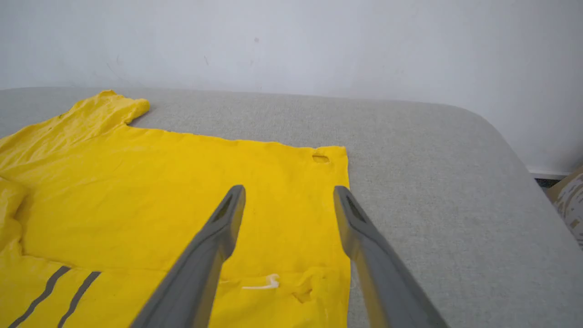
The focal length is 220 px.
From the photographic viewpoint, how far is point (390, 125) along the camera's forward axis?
339 millimetres

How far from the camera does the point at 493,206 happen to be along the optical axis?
249 millimetres

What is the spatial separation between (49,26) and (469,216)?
886 mm

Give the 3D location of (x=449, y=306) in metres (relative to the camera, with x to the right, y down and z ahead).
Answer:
(0.131, 0.106, 0.184)

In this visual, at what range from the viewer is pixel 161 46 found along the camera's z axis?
49.2 cm

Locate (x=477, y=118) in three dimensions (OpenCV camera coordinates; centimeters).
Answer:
(31.6, -10.9, 37.8)

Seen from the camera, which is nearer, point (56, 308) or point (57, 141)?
point (56, 308)

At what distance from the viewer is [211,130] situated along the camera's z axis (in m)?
0.313

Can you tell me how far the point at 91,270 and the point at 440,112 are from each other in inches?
19.98

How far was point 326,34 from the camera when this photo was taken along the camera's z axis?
0.441 metres

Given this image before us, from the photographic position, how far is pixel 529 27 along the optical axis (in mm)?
384

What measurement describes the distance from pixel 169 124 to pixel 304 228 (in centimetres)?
25.1

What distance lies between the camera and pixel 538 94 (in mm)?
465

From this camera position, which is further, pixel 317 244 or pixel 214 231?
pixel 317 244

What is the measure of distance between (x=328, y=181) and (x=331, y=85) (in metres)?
0.346

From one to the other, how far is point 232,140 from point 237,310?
20.4cm

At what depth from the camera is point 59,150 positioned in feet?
0.922

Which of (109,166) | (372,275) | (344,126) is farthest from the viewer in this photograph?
(344,126)

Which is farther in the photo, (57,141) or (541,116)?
(541,116)

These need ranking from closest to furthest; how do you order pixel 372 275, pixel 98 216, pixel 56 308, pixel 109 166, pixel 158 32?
pixel 372 275, pixel 56 308, pixel 98 216, pixel 109 166, pixel 158 32

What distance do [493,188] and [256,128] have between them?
0.313 meters

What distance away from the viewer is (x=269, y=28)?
0.445 meters

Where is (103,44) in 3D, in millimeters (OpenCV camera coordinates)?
(-442, -320, 501)
